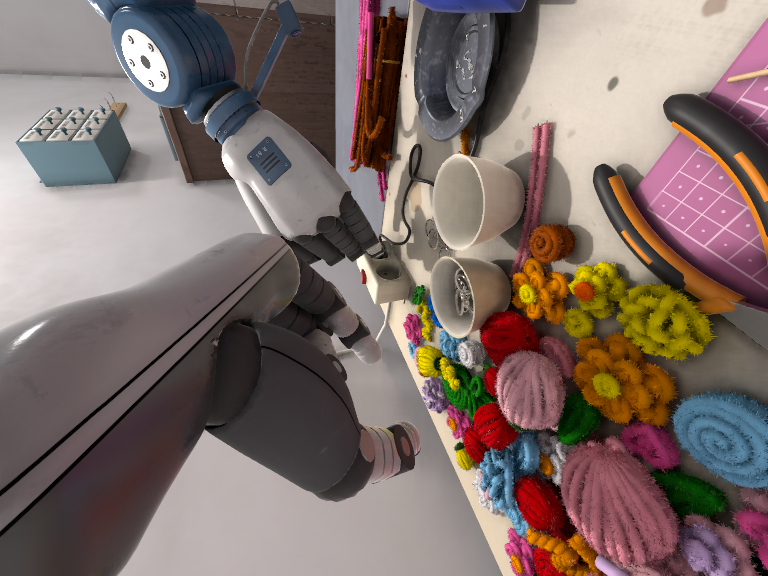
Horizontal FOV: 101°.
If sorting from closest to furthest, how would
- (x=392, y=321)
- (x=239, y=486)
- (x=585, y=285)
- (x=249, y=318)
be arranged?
1. (x=249, y=318)
2. (x=585, y=285)
3. (x=239, y=486)
4. (x=392, y=321)

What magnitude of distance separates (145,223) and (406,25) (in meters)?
0.82

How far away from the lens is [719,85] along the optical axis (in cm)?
12.6

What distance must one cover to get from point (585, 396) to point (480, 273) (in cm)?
10.7

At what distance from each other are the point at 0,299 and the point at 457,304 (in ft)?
2.91

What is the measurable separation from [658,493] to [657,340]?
0.08 meters

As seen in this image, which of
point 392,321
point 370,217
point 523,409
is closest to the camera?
point 523,409

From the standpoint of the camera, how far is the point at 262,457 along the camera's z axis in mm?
103

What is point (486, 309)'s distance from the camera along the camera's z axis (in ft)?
0.81

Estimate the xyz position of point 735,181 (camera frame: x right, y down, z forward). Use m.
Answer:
(0.134, -0.041, 0.120)

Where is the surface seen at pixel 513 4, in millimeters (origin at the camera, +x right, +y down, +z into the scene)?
(73, -159, 177)

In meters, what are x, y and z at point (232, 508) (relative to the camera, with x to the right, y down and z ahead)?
(-0.206, 0.300, 0.429)

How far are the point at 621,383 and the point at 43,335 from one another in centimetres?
23.4

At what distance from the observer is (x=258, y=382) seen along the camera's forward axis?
0.09m

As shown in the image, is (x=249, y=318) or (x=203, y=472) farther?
(x=203, y=472)

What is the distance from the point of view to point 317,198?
1.069 ft

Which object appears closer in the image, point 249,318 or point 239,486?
point 249,318

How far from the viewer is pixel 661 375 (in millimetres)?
160

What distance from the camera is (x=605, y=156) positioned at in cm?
17.5

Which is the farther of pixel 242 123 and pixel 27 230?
pixel 27 230

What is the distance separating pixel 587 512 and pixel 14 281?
101.3 centimetres

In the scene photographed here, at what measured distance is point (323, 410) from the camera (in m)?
0.11

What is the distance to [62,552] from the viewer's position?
0.179 feet
